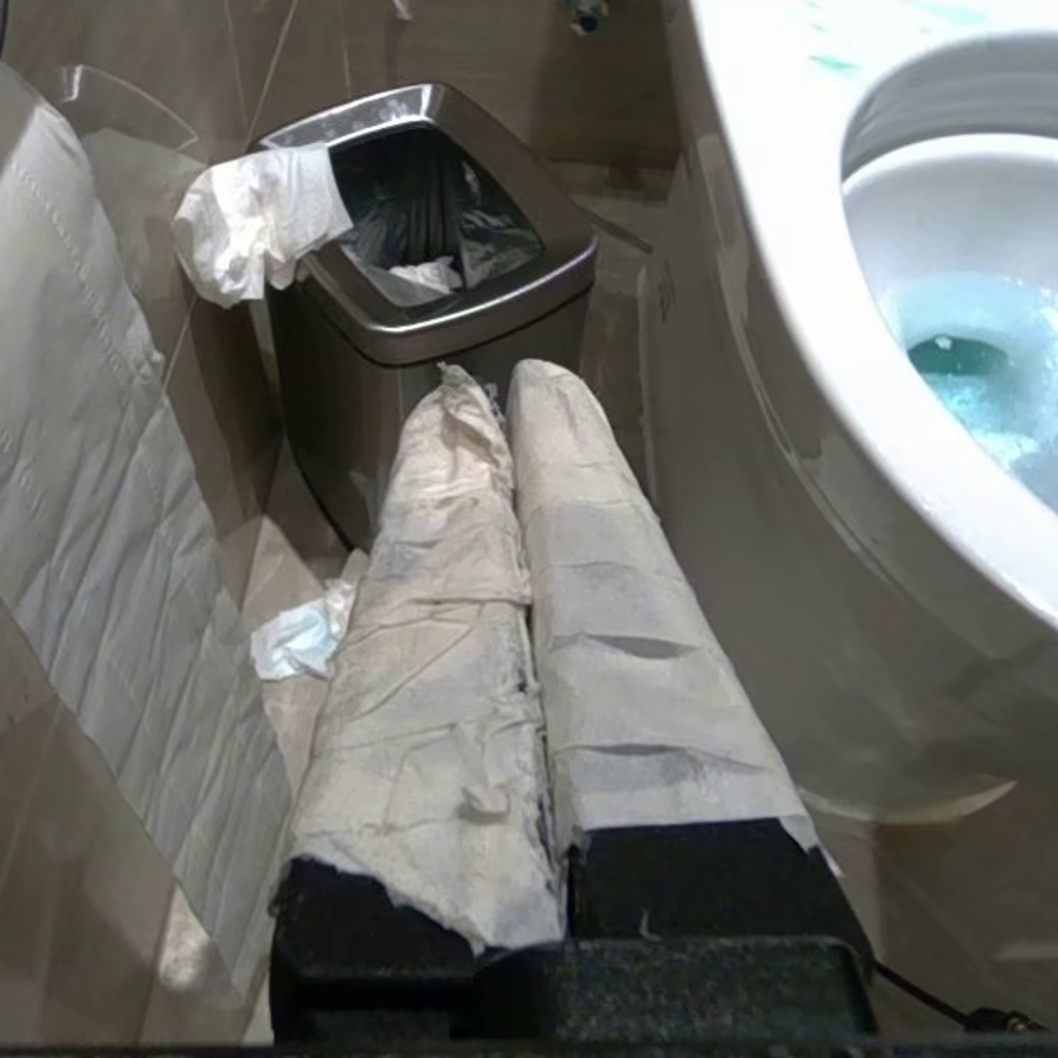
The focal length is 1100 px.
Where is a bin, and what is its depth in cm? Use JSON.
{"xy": [451, 194], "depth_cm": 79.1}
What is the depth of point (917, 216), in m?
0.664
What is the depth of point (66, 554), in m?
0.289
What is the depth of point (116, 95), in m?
0.536
